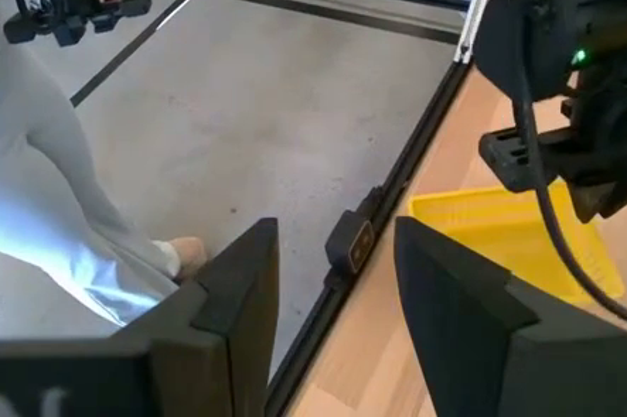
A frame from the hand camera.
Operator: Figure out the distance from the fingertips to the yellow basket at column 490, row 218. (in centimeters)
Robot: 39.3 centimeters.
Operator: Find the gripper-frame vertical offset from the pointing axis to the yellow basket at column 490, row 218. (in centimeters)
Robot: 15.9 centimeters down.
